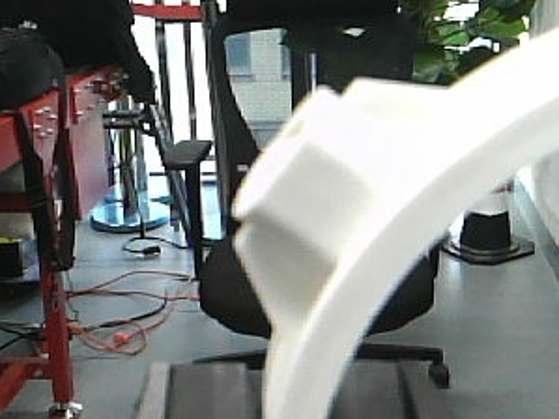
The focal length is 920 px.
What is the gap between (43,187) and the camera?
192.9 centimetres

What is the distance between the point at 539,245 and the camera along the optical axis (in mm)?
2964

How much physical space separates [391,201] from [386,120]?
0.039ft

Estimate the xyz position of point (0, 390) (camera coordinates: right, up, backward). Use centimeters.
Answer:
(-60.7, -39.4, -207.3)

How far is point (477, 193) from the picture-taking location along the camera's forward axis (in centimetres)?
7.8

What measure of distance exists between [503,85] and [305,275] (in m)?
0.025

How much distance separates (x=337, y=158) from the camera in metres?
0.085

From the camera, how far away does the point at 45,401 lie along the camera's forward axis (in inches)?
87.84

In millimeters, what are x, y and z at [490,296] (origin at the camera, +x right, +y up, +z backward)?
(602, -248, -2687)

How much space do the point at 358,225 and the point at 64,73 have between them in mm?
2274

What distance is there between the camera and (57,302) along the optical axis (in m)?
2.096

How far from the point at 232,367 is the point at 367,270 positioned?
33 millimetres

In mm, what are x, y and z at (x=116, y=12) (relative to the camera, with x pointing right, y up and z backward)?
(-391, 475, -2245)

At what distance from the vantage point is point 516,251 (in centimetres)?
294.4

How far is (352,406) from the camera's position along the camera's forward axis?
0.320 ft

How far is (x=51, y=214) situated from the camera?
6.436 feet

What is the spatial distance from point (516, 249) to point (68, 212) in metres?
1.495
